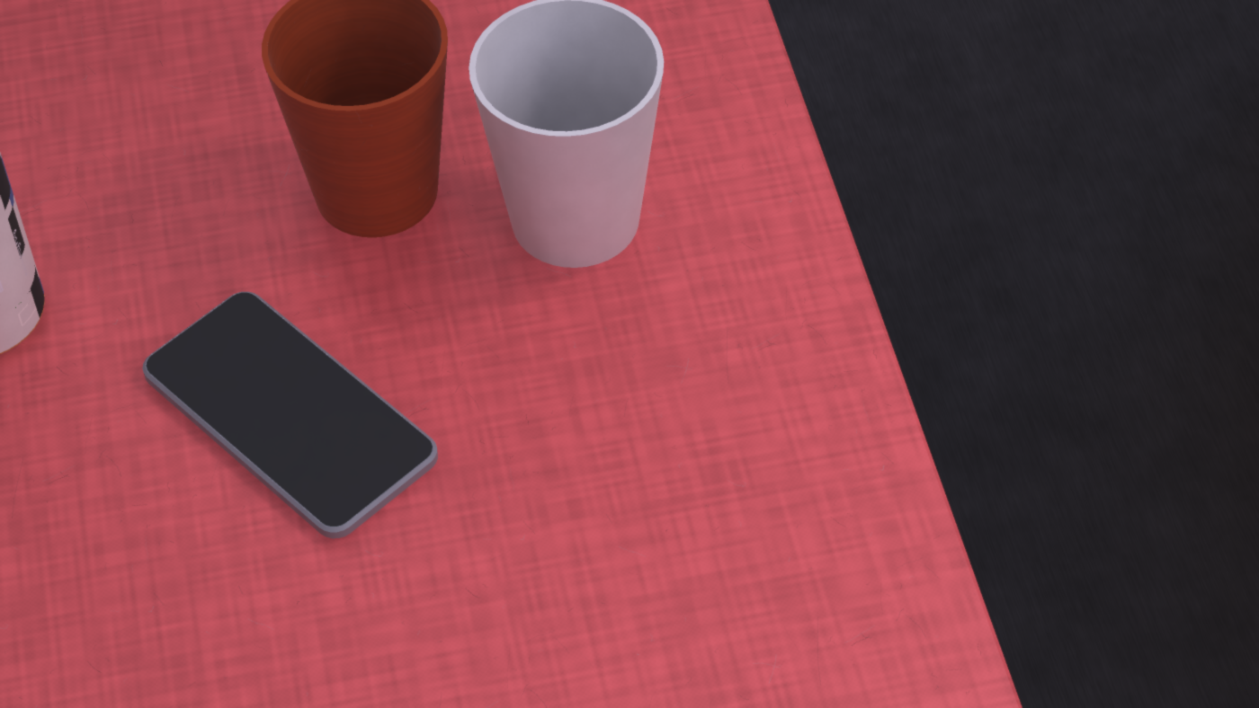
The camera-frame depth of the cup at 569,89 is 4 ft.
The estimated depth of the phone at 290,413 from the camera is 4 ft.
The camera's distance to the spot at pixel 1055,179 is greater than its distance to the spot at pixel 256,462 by 4 ft.
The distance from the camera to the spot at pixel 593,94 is 4 ft.
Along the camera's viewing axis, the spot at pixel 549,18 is 4 ft out.
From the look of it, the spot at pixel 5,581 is 4 ft from the camera.
